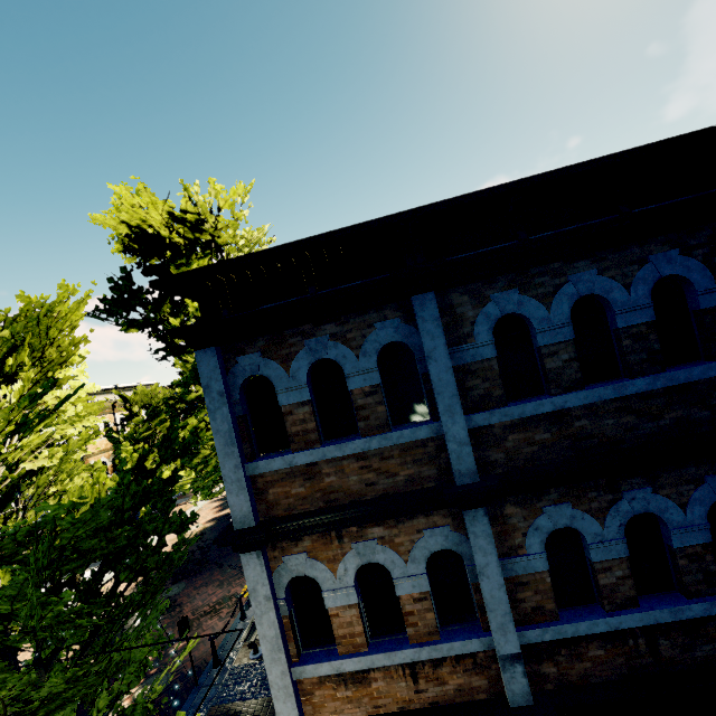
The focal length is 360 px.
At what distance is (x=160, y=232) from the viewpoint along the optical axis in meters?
12.1

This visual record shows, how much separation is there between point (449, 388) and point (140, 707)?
692 cm

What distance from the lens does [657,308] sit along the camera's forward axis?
4.62 meters

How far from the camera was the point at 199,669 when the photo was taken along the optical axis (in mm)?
11250

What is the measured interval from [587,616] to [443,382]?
3478mm

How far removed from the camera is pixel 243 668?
35.0 feet

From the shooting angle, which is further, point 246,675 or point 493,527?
point 246,675

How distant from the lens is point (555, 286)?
15.0 feet

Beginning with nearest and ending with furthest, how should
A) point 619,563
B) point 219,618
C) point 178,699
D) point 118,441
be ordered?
point 619,563
point 178,699
point 219,618
point 118,441

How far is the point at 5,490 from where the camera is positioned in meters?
5.92

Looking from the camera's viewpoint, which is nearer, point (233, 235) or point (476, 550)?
point (476, 550)

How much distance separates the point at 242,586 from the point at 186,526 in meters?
12.0

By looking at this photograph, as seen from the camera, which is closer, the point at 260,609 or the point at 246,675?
the point at 260,609

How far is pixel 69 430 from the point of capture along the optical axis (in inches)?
269

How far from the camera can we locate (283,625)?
4.91 metres

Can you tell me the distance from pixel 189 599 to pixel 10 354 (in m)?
14.9

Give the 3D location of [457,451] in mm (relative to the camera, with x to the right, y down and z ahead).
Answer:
(1255, 1184, 4539)

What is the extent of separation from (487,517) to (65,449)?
23.0 ft

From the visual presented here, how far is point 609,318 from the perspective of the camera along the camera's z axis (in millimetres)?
4625

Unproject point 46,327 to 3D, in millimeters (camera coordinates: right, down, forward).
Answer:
(-4800, -474, 5516)

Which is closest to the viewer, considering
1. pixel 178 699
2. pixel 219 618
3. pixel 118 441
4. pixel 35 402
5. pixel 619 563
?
pixel 35 402

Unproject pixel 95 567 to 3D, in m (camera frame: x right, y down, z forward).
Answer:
(-14.03, 11.22, 19.14)

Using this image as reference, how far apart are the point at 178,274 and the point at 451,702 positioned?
6626 millimetres
